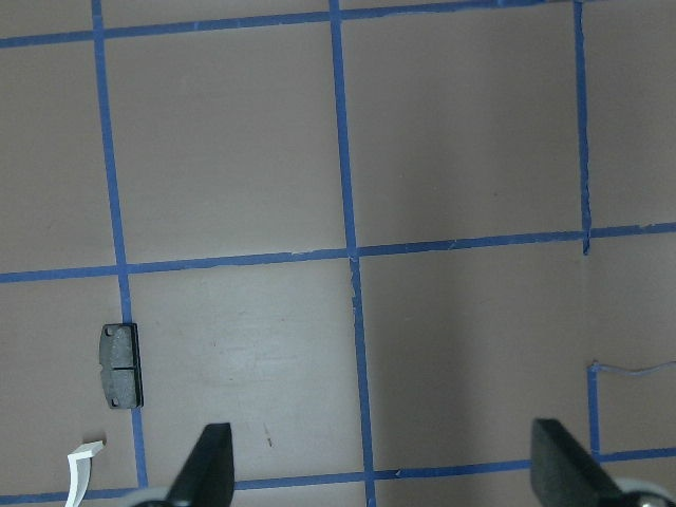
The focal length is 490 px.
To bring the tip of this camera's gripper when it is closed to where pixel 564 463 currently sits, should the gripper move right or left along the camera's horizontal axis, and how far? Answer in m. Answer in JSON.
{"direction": "right", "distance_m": 0.044}

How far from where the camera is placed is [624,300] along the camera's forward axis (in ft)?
1.675

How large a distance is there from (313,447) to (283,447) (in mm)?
31

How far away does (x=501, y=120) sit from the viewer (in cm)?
50.0

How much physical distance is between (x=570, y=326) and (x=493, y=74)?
27.3 centimetres

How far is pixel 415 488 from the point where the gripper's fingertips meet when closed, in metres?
0.415

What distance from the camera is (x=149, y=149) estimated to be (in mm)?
501

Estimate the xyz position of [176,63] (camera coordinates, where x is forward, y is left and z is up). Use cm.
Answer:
(49.6, 16.6, 19.4)

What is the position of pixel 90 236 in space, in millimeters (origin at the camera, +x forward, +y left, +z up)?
(506, 259, 20)

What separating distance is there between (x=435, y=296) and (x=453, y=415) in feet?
0.422

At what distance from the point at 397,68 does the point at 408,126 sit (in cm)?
5.9

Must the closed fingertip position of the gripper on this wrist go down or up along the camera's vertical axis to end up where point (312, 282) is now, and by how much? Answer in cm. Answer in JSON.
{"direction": "up", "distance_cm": 2.9}

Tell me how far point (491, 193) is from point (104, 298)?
416mm

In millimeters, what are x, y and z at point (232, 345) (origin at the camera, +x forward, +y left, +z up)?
(513, 113, -95)

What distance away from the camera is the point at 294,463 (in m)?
0.521

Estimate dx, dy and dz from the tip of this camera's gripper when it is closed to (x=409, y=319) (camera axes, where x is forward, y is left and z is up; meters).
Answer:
(0.351, -0.059, -0.009)

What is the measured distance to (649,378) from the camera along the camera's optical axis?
0.515 meters

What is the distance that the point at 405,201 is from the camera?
1.655ft

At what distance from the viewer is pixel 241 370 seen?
0.515 metres

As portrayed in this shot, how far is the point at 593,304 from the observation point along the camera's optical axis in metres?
0.511

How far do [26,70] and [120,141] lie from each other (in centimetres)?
11.9

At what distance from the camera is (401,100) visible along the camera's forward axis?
498 mm
